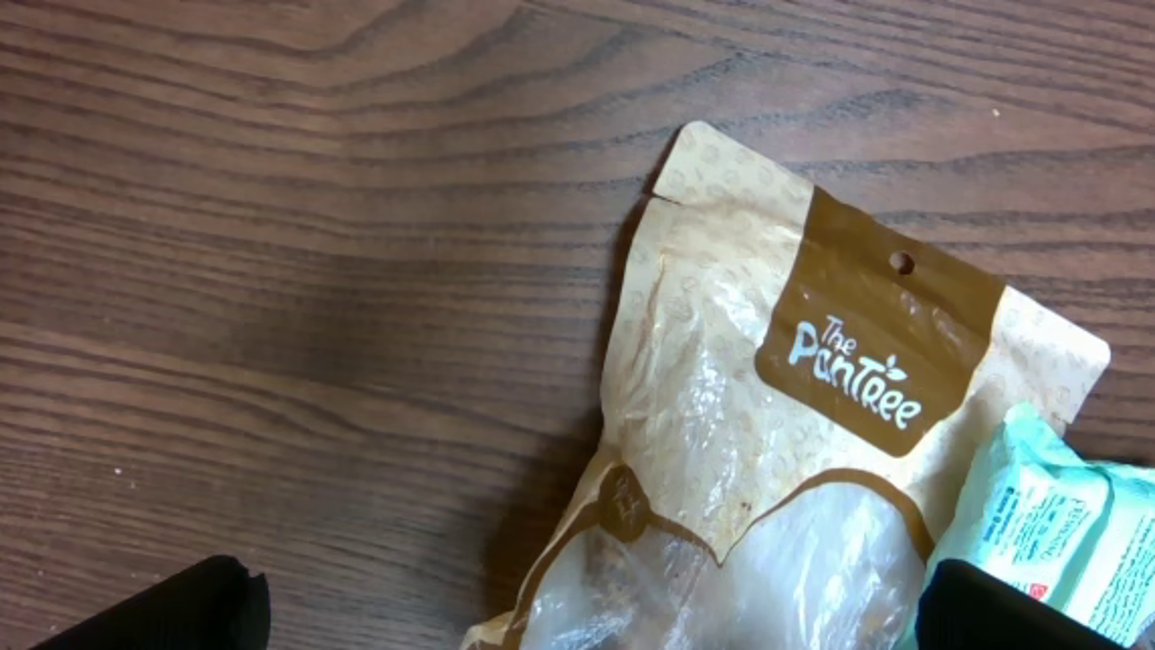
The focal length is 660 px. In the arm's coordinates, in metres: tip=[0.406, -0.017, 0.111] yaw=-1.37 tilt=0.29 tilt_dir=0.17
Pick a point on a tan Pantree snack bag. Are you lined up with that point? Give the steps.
Tan Pantree snack bag: at (824, 356)
Spot straight below the gripper: (563, 410)
Error right in the picture ≈ 0.072 m
Error up in the picture ≈ 0.022 m
Picture right, in the arm's axes = (cos(yaw), sin(yaw)) = (cos(-1.37), sin(-1.37)) = (0.199, -0.980)
Picture up, in the arm's axes = (-sin(yaw), cos(yaw)) = (0.980, 0.199)
Move = error right × picture right + error up × picture up = 0.072 × (0.199, -0.980) + 0.022 × (0.980, 0.199) = (0.036, -0.066) m
New position = tip + move = (0.406, -0.017) + (0.036, -0.066) = (0.442, -0.083) m
Length of the move = √(0.036² + (-0.066)²) = 0.075 m
Lined up (within 0.02 m)? 0.075 ≥ 0.02, so no
